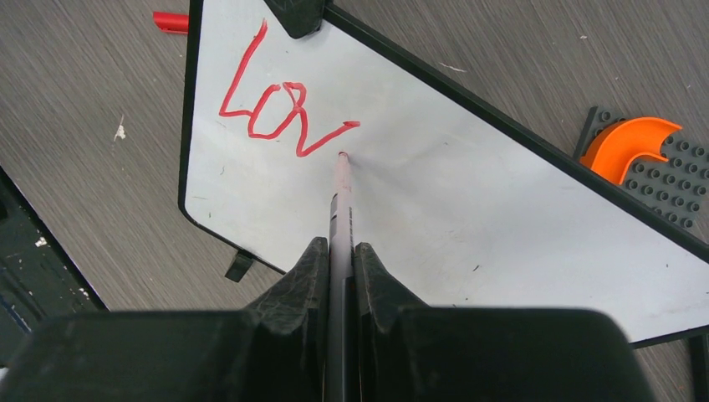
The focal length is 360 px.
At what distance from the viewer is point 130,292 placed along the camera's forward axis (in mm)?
319

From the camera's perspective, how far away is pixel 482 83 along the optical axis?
321 mm

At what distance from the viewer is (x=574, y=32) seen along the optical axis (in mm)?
322

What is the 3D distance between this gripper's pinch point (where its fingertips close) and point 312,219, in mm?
83

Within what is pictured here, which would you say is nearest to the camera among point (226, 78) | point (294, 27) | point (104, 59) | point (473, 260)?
point (294, 27)

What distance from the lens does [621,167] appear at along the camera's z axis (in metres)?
0.309

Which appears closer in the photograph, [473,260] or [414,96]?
[414,96]

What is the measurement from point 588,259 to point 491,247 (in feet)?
0.149

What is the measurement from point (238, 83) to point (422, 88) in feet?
0.291

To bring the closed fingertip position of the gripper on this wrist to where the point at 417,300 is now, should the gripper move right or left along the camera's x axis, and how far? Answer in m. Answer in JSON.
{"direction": "right", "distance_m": 0.019}

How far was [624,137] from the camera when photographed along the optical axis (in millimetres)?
308

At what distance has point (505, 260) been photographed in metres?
0.198

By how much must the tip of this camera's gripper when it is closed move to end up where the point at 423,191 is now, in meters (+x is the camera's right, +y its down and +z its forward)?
(0.040, -0.025, 0.032)

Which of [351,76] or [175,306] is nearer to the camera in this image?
[351,76]

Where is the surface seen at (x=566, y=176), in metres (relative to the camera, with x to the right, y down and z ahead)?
(0.091, -0.012, 0.151)

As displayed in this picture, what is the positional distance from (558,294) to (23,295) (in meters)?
0.417

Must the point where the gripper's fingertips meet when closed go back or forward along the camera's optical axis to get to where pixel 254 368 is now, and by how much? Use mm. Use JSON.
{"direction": "back", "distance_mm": 108}

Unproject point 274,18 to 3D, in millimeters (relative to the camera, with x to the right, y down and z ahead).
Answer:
(-30, -75, 144)

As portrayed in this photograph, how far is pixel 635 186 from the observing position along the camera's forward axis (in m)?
0.326

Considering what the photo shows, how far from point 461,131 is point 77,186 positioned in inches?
12.70

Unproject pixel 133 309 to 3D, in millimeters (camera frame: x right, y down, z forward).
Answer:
(-193, 92, 320)

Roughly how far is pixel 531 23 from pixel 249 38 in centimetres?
27.8

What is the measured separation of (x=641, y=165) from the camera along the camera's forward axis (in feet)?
1.062

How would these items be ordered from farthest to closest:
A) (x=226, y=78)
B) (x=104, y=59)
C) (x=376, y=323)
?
1. (x=104, y=59)
2. (x=226, y=78)
3. (x=376, y=323)

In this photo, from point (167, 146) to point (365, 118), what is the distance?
0.723 feet

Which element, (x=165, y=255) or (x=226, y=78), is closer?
(x=226, y=78)

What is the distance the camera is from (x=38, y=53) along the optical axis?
29.8 cm
